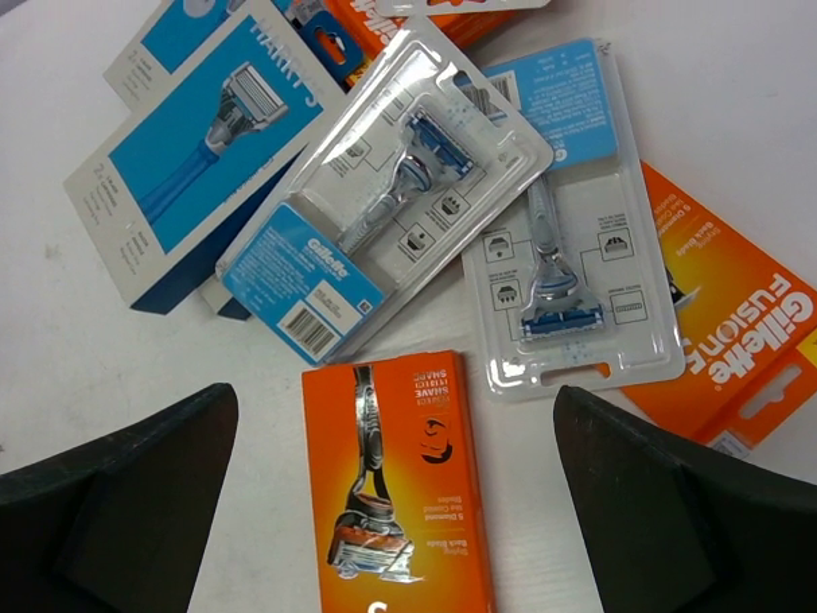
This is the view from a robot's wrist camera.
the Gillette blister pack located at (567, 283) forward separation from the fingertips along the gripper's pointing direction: 111 millimeters
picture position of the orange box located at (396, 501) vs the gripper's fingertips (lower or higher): lower
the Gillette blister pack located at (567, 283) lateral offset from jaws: right: 92 millimeters
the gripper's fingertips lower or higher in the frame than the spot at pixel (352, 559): higher
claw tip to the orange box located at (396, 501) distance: 179 millimeters
